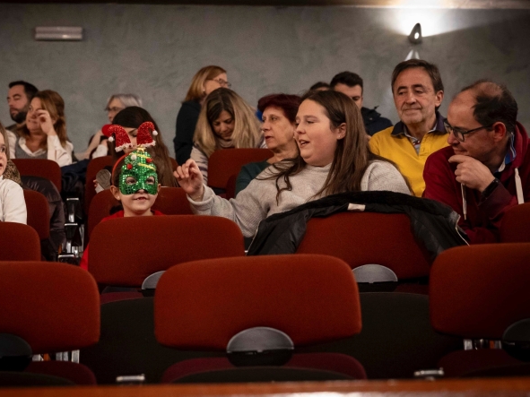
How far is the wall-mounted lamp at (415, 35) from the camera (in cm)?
697.7
